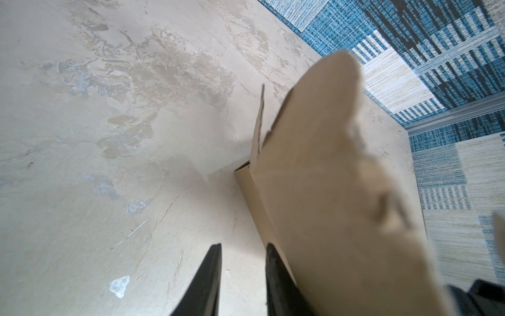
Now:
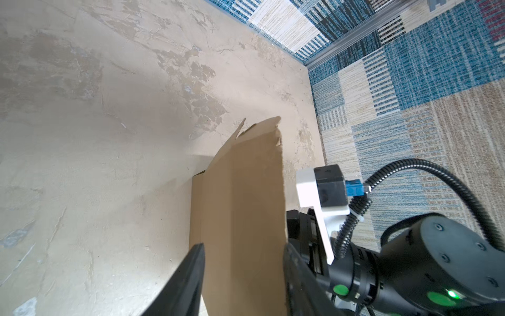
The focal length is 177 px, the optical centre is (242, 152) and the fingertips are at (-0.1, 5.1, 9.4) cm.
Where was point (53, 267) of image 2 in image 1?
[151, 251]
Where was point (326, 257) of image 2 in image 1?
out of view
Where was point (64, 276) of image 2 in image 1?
[156, 265]
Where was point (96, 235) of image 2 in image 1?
[191, 234]
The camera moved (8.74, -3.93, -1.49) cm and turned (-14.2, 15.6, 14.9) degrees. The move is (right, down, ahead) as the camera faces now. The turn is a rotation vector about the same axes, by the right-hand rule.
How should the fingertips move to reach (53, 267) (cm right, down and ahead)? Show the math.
Same point in image 1: (151, 251)
Lens distortion: small
Without the rotation = (151, 251) rotated by (14.2, -15.6, -14.9) degrees = (123, 237)
Parallax in x = 123 - 53 = 70 px
Pixels from centre = 123 - 242 = -119 px
Depth = (focal length × move right - pixels from centre × move ahead) / parallax = (177 × 8.74 - (-119) × (-1.49)) / 70 = (1546.98 - 177.31) / 70 = 1369.67 / 70 = 19.6 cm
Right of the camera ≈ -21.0 cm
Down from the camera ≈ 12.0 cm
Offset = (right, down, depth) - fingertips = (-21.0, 12.0, 19.6) - (-0.1, 5.1, 9.4) = (-20.9, 6.9, 10.2) cm
Would closing now pinch that exact spot? no
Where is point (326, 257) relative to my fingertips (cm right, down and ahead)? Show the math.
Same point in image 1: out of view, so can't triangulate
Estimated depth ≈ 18.7 cm
Right of the camera ≈ 8.9 cm
Down from the camera ≈ 10.4 cm
Offset = (right, down, depth) - fingertips = (8.9, 10.4, 18.7) - (-0.1, 5.1, 9.4) = (9.0, 5.3, 9.3) cm
Would closing now pinch that exact spot? no
